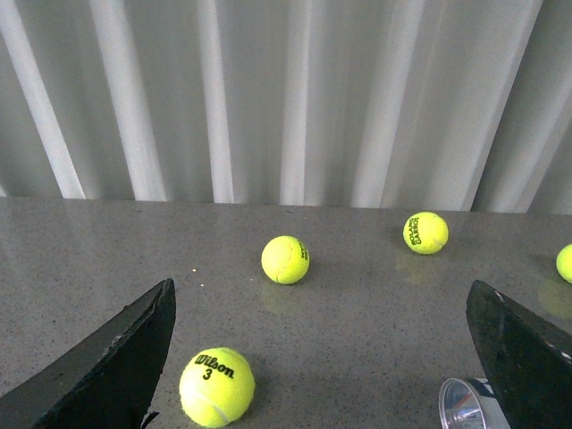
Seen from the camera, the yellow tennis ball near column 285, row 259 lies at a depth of four hundred eighty-four millimetres.
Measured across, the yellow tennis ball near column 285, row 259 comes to sixty-seven millimetres.
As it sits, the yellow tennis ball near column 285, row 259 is sixty-two millimetres tall.
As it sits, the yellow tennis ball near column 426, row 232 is sixty-three millimetres tall.
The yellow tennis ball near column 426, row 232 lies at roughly five hundred sixty-four millimetres from the camera.
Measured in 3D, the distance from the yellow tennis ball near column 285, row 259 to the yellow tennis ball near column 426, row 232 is two hundred forty millimetres.
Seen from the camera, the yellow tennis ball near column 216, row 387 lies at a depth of three hundred eleven millimetres.
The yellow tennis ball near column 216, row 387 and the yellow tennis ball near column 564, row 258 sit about five hundred forty-nine millimetres from each other.
